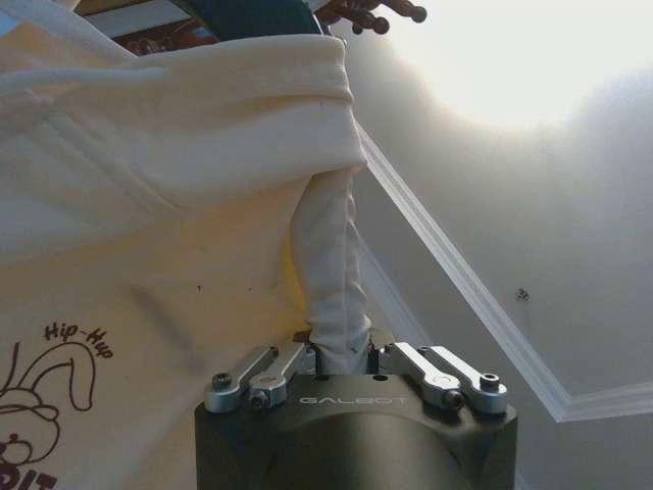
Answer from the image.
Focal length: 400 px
In this image, the depth of pixel (547, 389) is roughly 2.35m.
The camera sees pixel (388, 176) at a depth of 2.90m.
Pixel (491, 311) sits 2.52m from the camera.
Seen from the camera, pixel (539, 386) lies at a depth of 2.36m.
The segment joining pixel (491, 311) and pixel (539, 386) has a length of 0.50m.
